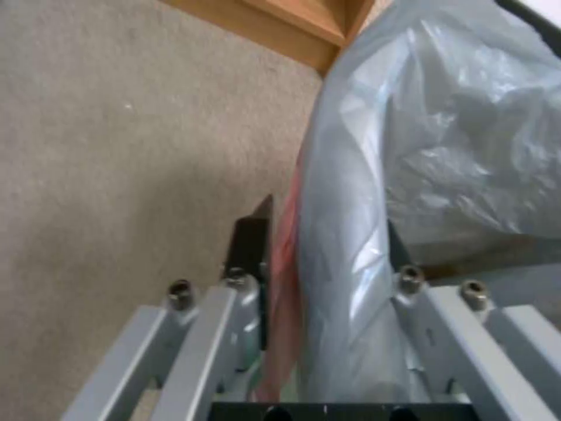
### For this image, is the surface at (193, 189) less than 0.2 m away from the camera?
no

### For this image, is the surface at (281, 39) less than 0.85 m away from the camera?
yes

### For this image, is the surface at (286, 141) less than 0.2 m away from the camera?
no

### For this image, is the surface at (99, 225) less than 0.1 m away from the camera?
no

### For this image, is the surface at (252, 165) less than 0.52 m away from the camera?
yes

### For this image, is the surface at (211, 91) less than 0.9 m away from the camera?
yes

